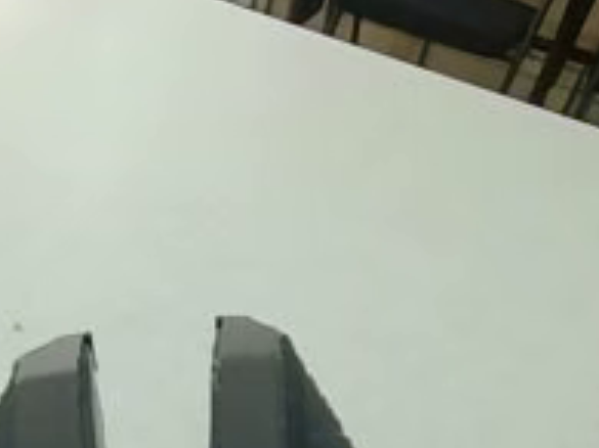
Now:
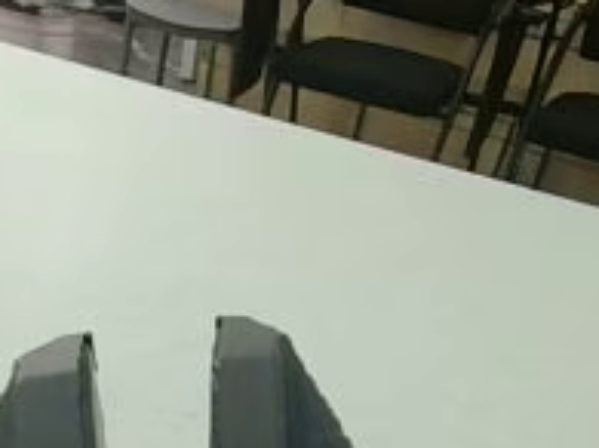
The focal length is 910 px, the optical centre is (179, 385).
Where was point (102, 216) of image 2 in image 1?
[150, 129]
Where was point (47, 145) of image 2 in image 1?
[98, 54]
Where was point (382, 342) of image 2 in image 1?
[434, 278]
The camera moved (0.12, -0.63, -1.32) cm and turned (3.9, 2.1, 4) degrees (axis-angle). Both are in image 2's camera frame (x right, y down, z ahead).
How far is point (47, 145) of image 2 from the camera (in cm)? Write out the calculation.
Match in image 1: (98, 54)
Lens distortion: small
With the camera's turn undone = (98, 54) rotated by (-3.9, -2.1, -4) degrees = (46, 129)
Shift in y = 129 - 145 = -16 px
Pixels from centre = 129 - 385 = -256 px
Depth = (focal length * move down - pixels from centre * move ahead) / shift = (910 * (-0.63) - (-256) * (-1.32)) / (-16) = (-573.3 - 337.92) / (-16) = -911.22 / (-16) = 57.0 cm
